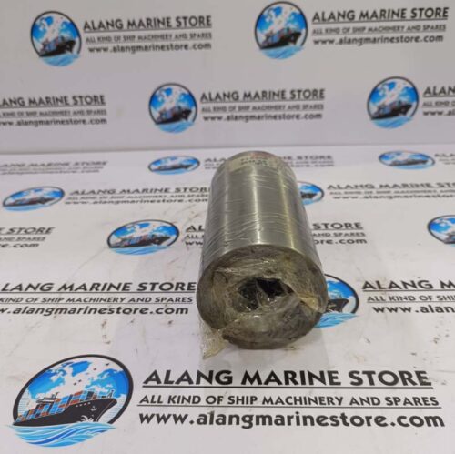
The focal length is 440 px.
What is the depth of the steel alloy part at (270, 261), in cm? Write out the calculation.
Opposite edges: (260, 150), (258, 349)
True size: about 17.5 cm
Size in the image = sqrt((260 - 258)^2 + (349 - 150)^2) = 199 px
Depth = focal length * true size / size in the image = 440 * 17.5 / 199 = 38.7 cm
